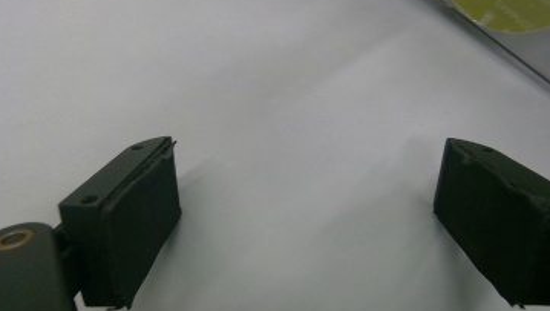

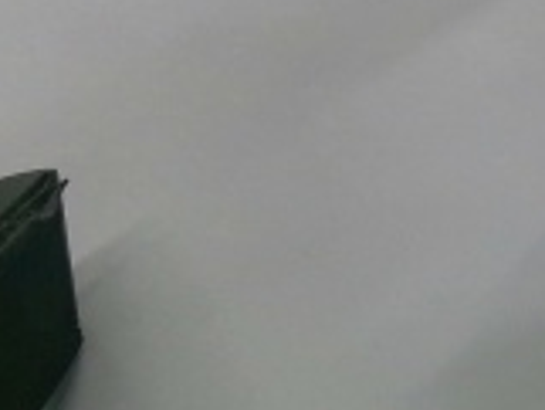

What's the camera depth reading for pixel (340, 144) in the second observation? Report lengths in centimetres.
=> 10.5 cm.
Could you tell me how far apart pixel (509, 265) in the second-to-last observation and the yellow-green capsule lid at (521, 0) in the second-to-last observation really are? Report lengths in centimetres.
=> 9.2 cm.
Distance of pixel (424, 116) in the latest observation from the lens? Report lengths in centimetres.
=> 10.6 cm.
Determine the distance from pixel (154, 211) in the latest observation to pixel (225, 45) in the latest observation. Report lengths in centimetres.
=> 2.9 cm.
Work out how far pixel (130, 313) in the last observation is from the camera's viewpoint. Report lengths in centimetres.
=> 9.6 cm.
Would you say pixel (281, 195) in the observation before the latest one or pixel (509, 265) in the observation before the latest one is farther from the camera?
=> Pixel (281, 195) in the observation before the latest one.
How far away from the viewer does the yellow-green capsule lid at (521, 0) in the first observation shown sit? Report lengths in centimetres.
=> 11.0 cm.
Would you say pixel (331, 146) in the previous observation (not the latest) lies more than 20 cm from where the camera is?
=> No.
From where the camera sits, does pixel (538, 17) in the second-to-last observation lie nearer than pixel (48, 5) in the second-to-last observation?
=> Yes.
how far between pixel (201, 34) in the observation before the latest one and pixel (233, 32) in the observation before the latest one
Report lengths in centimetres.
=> 1.3 cm.
